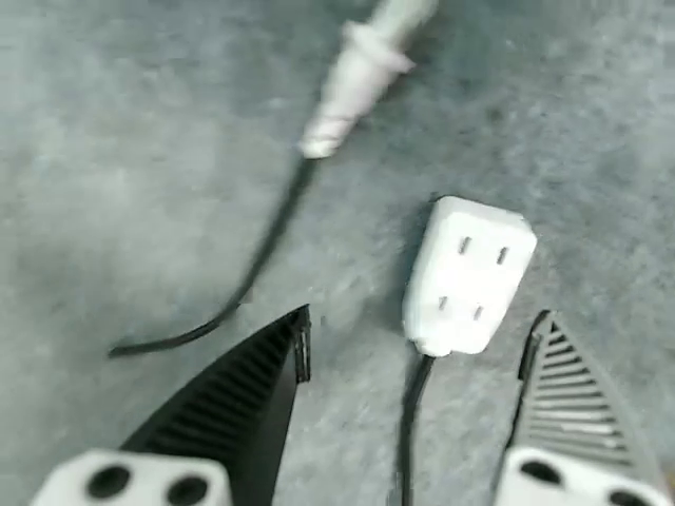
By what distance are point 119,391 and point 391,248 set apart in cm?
12.8

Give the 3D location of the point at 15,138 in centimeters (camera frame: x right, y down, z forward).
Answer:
(-10.5, -3.7, 15.5)

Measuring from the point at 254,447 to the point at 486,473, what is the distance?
0.154 metres

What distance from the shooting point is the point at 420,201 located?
0.156 meters

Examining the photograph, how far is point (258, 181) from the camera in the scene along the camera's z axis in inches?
6.15

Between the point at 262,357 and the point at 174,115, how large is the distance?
0.279ft

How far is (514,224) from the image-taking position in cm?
14.4

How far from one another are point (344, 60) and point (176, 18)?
50 millimetres

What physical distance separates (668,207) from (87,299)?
20.3 cm

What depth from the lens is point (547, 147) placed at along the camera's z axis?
14.6 centimetres

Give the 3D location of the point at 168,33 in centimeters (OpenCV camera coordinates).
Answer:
(-4.9, -6.4, 13.9)

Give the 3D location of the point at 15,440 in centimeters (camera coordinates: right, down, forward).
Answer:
(-14.5, 8.4, 21.3)

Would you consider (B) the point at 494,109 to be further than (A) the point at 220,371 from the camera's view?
Yes

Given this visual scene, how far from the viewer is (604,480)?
0.217 ft

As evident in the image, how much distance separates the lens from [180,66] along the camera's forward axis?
0.469ft

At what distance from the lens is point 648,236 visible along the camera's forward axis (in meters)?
0.157

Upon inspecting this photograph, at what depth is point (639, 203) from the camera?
0.152 m

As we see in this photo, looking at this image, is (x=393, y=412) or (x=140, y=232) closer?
(x=140, y=232)

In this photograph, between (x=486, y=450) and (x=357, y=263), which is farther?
(x=486, y=450)

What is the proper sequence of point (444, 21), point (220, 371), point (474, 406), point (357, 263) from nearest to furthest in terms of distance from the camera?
point (220, 371), point (444, 21), point (357, 263), point (474, 406)

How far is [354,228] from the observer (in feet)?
0.528

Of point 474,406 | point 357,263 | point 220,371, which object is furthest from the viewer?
point 474,406

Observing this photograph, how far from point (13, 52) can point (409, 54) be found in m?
0.120
